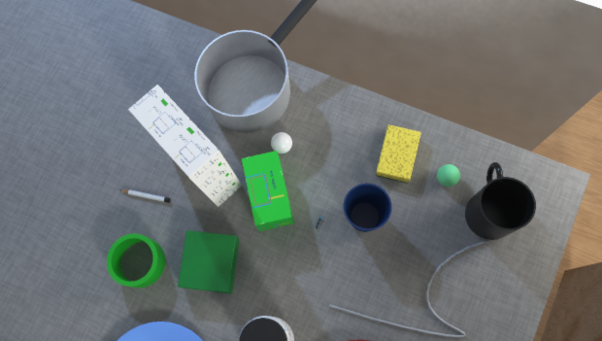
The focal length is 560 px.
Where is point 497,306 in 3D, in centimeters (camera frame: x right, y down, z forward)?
(33.5, 23.2, 97.4)

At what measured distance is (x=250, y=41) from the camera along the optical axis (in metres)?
1.06

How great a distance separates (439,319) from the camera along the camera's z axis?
969mm

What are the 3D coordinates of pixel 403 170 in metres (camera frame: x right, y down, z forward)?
(0.183, 0.000, 1.018)

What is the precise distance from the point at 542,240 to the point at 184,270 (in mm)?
626

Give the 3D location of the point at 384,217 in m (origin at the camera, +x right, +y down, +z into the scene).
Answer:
(0.142, 0.080, 0.970)

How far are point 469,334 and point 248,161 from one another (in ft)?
1.57

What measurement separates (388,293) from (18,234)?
2.303ft

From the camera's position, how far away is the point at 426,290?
0.98 m

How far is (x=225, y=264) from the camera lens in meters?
0.98

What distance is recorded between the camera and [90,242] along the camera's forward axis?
104.3 cm

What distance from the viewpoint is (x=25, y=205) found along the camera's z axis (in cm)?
106.9

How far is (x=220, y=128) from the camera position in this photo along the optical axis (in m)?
1.09

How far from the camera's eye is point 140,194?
3.453 ft

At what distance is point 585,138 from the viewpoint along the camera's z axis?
1857mm
